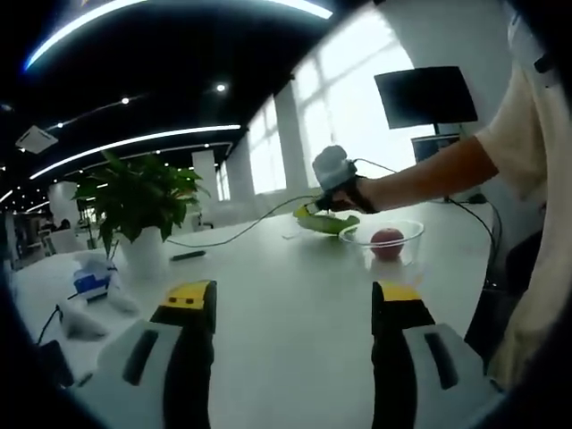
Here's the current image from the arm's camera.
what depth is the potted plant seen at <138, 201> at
About 281 mm.
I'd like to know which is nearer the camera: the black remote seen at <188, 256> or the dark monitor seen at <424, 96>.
The black remote.
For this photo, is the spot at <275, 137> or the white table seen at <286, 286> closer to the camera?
The white table seen at <286, 286>.
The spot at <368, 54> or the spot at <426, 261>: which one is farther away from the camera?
The spot at <368, 54>.
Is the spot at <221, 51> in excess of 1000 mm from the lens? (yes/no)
Yes.
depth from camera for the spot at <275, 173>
About 3364 mm.
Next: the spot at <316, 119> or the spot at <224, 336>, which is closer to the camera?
The spot at <224, 336>.
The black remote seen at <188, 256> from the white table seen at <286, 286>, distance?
About 364 mm.
